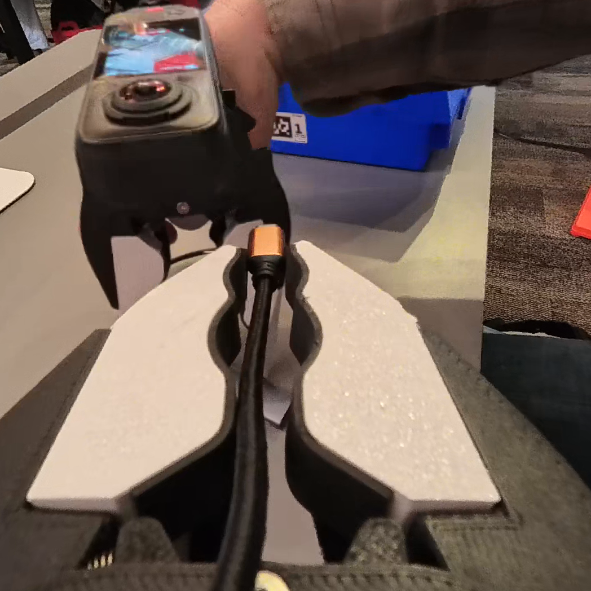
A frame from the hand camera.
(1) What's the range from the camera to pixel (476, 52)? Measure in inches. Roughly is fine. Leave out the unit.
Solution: 9
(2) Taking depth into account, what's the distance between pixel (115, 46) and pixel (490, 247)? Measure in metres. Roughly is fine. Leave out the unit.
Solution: 1.40
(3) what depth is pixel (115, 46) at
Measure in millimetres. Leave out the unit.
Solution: 145
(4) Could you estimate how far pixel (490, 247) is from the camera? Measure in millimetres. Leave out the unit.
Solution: 1390
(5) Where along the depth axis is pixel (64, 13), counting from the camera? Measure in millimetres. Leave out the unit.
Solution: 2541
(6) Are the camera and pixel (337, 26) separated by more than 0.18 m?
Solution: yep
